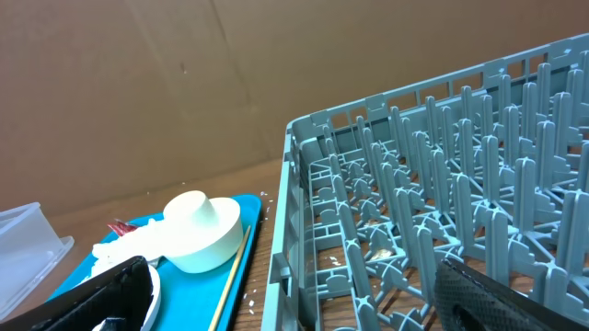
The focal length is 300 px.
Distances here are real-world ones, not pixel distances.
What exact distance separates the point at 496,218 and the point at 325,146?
31.5 centimetres

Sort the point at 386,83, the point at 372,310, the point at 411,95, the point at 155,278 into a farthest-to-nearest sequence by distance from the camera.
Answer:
1. the point at 386,83
2. the point at 411,95
3. the point at 155,278
4. the point at 372,310

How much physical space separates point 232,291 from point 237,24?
1.458 ft

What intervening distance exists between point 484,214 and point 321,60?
1.258 ft

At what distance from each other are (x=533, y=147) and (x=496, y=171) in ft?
0.203

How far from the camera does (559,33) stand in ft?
1.665

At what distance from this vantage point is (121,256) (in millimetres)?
439

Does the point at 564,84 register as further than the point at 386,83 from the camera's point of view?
No

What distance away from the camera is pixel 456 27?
514 mm

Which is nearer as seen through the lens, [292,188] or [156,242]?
[292,188]

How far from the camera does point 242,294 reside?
33.7cm

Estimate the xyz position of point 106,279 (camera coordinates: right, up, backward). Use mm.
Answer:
(-47, -29, -76)

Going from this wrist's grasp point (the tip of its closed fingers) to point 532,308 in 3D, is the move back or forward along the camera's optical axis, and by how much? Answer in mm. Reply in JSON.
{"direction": "back", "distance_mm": 32}

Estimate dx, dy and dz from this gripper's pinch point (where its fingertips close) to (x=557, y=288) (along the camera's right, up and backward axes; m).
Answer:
(0.173, -0.046, -0.098)

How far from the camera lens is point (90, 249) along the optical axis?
548 millimetres

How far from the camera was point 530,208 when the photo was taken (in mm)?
266

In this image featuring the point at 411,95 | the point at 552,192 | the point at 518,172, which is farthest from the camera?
the point at 411,95

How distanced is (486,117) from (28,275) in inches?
30.07

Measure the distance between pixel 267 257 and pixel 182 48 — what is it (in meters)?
0.421

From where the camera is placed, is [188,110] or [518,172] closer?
[518,172]

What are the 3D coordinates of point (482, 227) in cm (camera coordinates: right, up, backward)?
(19.1, -6.3, -29.7)

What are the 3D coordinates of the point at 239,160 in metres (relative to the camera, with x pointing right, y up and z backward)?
(-0.115, 0.009, -0.663)

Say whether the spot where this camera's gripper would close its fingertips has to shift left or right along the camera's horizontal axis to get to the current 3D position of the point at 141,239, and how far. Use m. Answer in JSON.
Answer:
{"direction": "left", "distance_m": 0.231}

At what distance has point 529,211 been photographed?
26.8 centimetres

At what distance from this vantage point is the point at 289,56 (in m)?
0.555

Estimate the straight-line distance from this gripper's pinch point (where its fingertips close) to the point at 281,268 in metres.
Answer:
0.131

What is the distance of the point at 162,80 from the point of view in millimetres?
590
